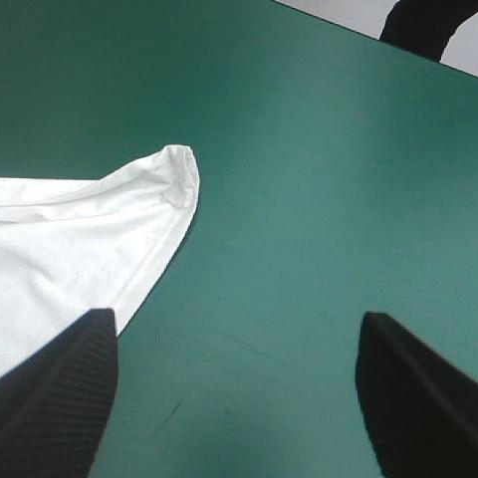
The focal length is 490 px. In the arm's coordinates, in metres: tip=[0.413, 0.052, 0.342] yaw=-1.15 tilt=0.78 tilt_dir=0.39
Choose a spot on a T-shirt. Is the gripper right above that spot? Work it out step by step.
T-shirt: pixel (14, 248)
Where the gripper would land: (219, 405)
Gap right in the picture ≈ -0.169 m
Gap up in the picture ≈ 0.116 m
Picture right, in the arm's axes = (cos(yaw), sin(yaw)) = (cos(-1.15), sin(-1.15)) = (0.408, -0.913)
Picture up, in the arm's axes = (-sin(yaw), cos(yaw)) = (0.913, 0.408)
Move = gap right · picture right + gap up · picture up = -0.169 · (0.408, -0.913) + 0.116 · (0.913, 0.408) = (0.037, 0.202) m
New position = tip + move = (0.413, 0.052) + (0.037, 0.202) = (0.450, 0.254) m
Length of the move = √(0.037² + 0.202²) = 0.205 m
Lined up (within 0.02 m)? 0.205 ≥ 0.02, so no
